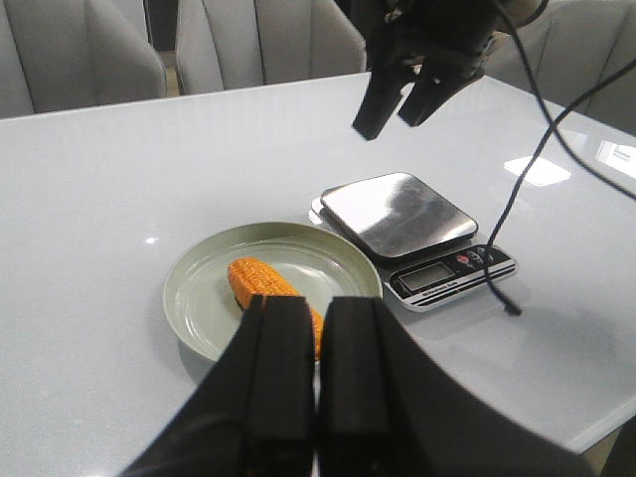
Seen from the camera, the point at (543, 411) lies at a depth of 386 millimetres.
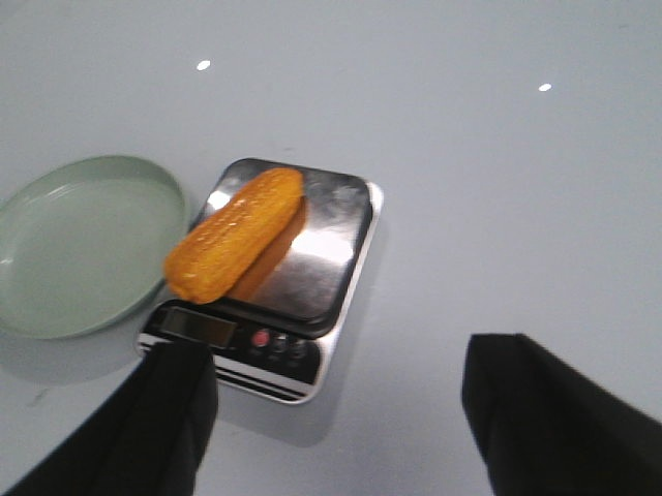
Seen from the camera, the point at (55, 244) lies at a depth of 467 millimetres.
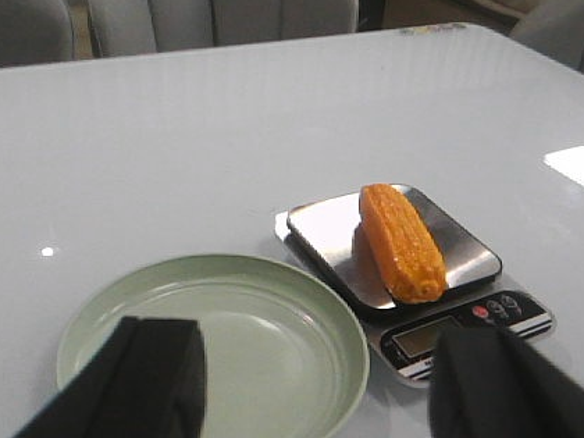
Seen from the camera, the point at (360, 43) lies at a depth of 1045 millimetres.
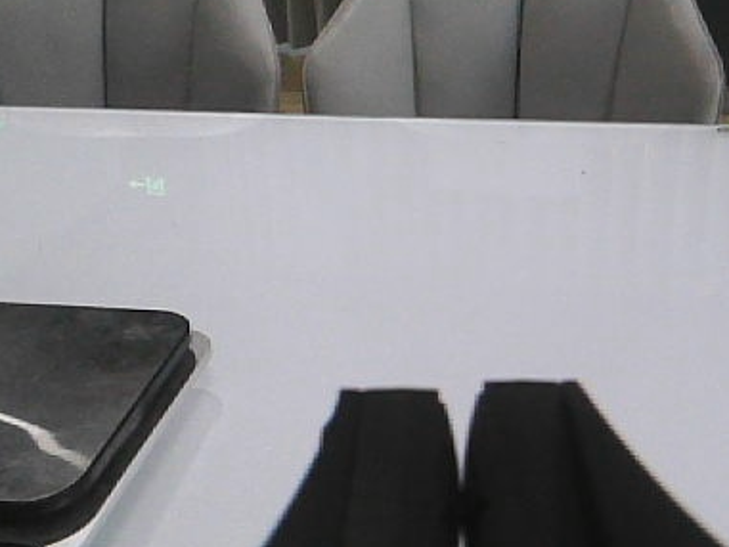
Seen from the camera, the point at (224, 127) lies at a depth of 881 millimetres.
